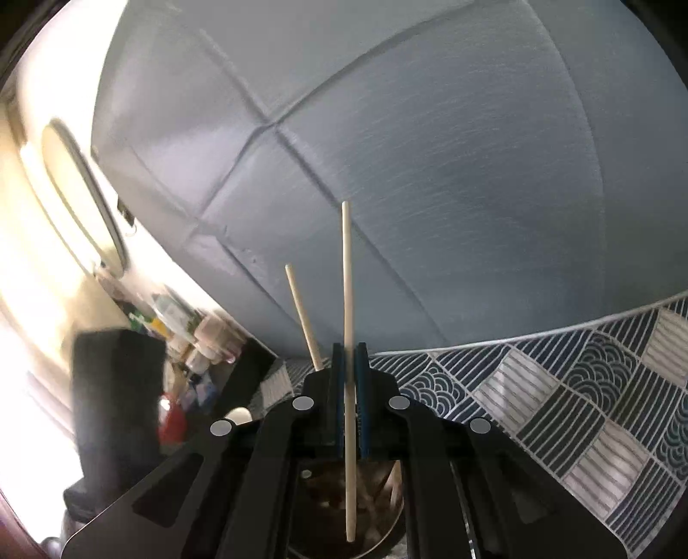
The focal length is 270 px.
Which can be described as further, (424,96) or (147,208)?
(147,208)

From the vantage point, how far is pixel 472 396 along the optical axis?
251 mm

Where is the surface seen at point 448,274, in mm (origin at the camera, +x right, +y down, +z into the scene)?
(96, -10, 228)

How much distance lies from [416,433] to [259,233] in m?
0.262

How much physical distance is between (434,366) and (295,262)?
215 millimetres

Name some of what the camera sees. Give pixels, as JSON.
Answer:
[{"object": "wooden-handled utensil", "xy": [303, 318]}, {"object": "container", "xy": [387, 537]}, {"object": "pale chopstick", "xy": [347, 301]}]

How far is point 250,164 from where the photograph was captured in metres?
0.213

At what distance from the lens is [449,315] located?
0.888 ft

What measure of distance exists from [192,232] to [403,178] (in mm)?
304

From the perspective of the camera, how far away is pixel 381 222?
21.3 cm

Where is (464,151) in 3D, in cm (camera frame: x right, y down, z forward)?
(7.9, -8.8, 14.4)

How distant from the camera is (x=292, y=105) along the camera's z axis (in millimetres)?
159

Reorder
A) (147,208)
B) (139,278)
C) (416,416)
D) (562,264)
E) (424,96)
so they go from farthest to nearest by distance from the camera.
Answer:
(139,278)
(147,208)
(562,264)
(424,96)
(416,416)

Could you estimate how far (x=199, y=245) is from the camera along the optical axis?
1.149 feet

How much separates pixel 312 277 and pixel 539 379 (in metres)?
0.280

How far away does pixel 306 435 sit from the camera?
72 mm

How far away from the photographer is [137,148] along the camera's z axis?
0.242 m

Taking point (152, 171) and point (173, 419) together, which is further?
point (173, 419)
